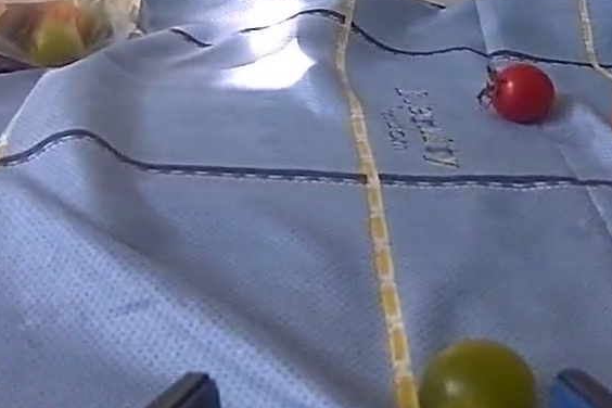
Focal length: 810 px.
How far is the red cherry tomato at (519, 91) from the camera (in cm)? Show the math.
Physical size ≈ 3.0 cm
Opposite edges: (490, 77), (550, 107)
Size in pixels = √((550 − 490)² + (107 − 77)²) = 67 px
Distance from the camera = focal length × physical size / size in pixels = 810 × 3.0 / 67 = 36.3 cm
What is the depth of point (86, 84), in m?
0.329
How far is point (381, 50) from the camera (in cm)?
43.7
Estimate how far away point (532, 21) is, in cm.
48.0
